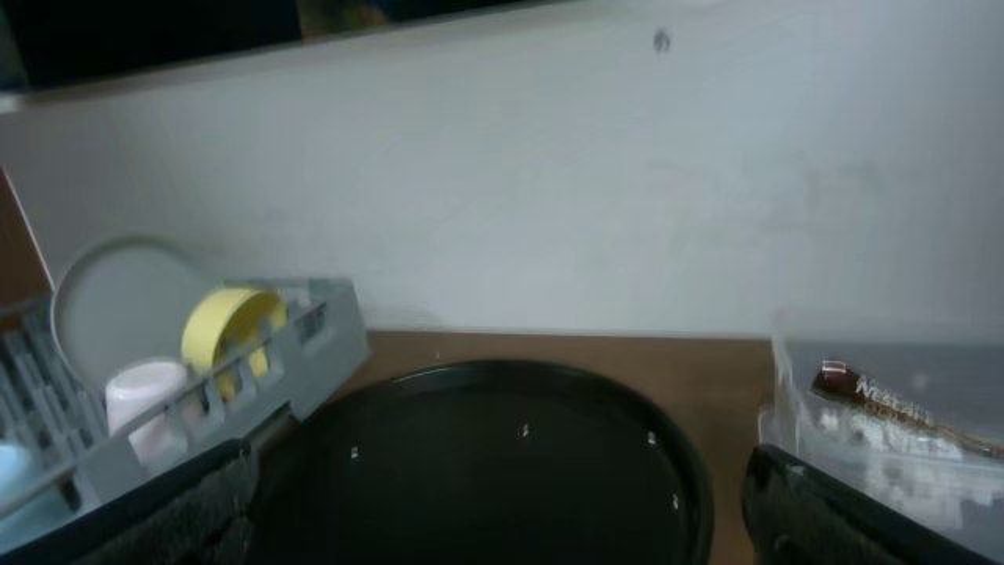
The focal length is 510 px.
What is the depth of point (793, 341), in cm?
58.9
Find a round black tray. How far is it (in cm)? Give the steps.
Position in the image: (487, 462)
Opposite edges: (267, 461), (702, 463)
Size in pixels = sqrt((702 - 267)^2 + (463 - 461)^2) = 435 px
Actual size: about 35.4 cm
Depth = focal length * actual size / size in pixels = 510 * 35.4 / 435 = 41.5 cm
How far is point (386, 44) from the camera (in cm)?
60.6
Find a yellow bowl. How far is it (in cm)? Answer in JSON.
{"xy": [231, 311], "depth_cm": 49.2}
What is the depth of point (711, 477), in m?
0.39
